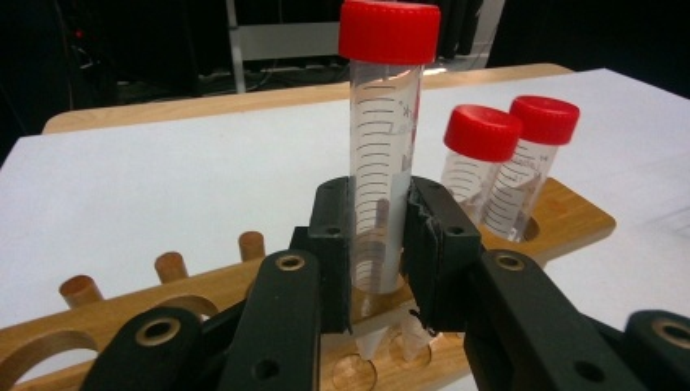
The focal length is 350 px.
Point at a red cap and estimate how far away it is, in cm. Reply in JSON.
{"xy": [389, 30], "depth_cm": 6.5}
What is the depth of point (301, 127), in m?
0.365
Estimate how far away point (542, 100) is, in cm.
11.9
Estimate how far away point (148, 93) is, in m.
1.774
